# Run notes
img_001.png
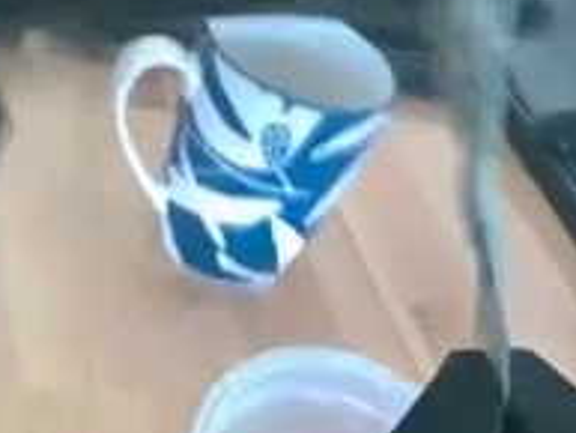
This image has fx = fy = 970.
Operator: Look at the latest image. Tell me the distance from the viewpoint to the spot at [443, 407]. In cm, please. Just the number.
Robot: 8.7
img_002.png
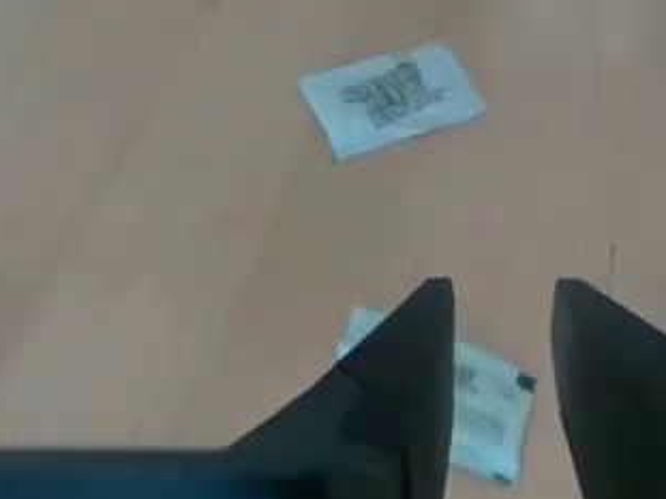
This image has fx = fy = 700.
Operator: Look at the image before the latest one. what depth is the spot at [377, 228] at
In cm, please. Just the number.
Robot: 51.7
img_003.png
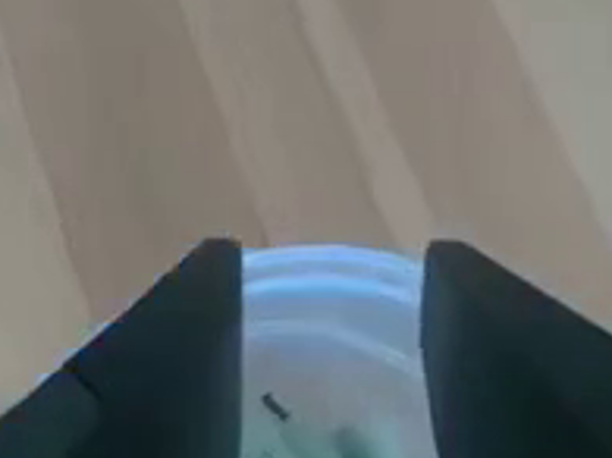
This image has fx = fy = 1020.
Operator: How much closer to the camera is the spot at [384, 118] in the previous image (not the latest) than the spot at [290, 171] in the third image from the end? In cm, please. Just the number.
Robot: 14.6
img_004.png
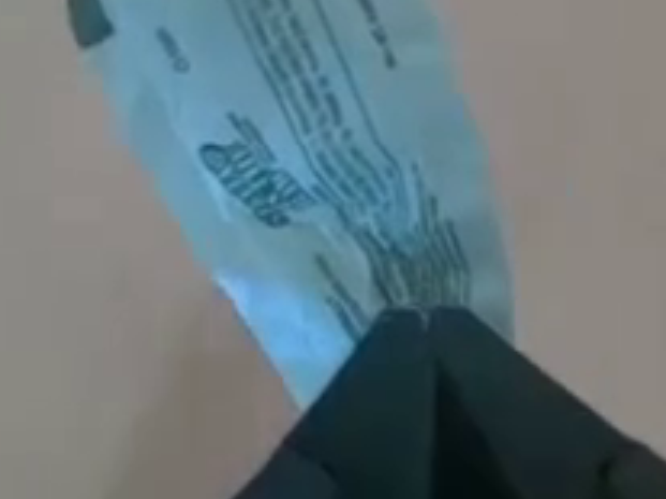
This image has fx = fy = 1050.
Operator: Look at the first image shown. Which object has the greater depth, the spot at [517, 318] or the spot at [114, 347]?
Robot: spot at [517, 318]
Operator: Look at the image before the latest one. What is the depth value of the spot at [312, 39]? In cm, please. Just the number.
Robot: 27.9
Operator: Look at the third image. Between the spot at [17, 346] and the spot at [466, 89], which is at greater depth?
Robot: spot at [466, 89]
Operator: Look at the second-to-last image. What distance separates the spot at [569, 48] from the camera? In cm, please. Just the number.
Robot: 30.4
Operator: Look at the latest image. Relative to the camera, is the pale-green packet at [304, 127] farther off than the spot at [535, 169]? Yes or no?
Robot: No
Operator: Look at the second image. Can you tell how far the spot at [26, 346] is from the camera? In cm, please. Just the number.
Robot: 19.5
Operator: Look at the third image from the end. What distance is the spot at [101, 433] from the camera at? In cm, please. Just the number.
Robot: 18.9
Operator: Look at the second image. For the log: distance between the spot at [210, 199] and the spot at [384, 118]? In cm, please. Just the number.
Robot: 6.6
